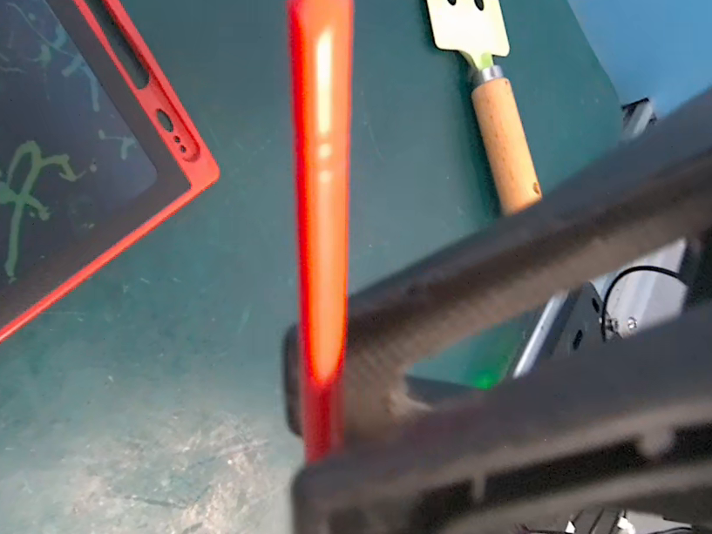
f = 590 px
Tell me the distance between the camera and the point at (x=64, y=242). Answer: 18.8 centimeters
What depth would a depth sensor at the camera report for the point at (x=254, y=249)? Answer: 23.8 centimeters
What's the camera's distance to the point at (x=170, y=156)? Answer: 21.7 centimeters
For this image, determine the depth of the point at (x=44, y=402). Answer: 17.9 centimeters
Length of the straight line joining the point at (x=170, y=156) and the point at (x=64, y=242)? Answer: 5.0 centimeters
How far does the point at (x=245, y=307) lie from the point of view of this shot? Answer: 23.2 centimeters
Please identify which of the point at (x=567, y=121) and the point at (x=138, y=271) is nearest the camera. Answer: The point at (x=138, y=271)
